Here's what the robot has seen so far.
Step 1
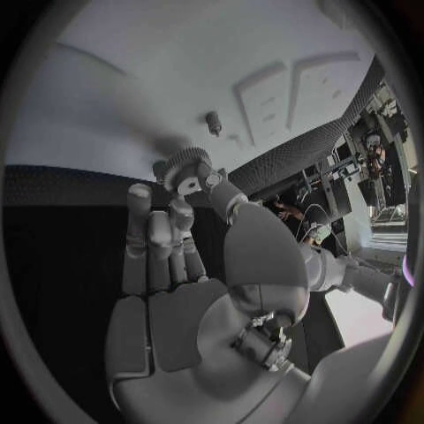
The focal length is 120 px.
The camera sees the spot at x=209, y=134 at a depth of 13.6 cm.
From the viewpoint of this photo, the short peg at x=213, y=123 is 10.5 cm away.
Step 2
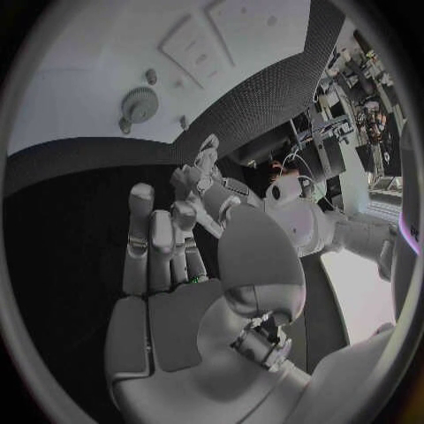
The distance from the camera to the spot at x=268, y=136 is 114.0 cm.
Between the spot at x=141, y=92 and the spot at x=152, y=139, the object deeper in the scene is the spot at x=152, y=139.
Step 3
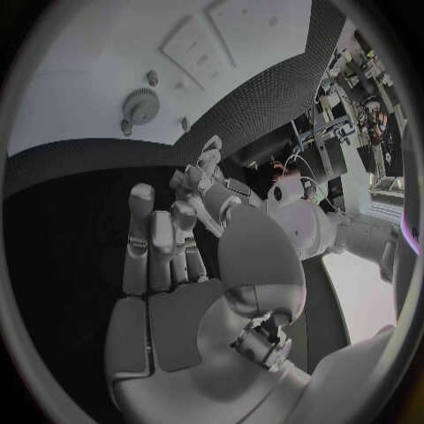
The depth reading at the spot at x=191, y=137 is 33.6 cm.
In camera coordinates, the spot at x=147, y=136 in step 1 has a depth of 10.4 cm.
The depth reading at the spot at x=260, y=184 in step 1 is 52.9 cm.
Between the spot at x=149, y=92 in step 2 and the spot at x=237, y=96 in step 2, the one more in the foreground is the spot at x=149, y=92 in step 2.
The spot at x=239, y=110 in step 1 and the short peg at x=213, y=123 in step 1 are 3.7 cm apart.
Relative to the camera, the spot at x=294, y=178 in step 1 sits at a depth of 108.3 cm.
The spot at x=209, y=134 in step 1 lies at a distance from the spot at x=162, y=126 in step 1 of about 6.0 cm.
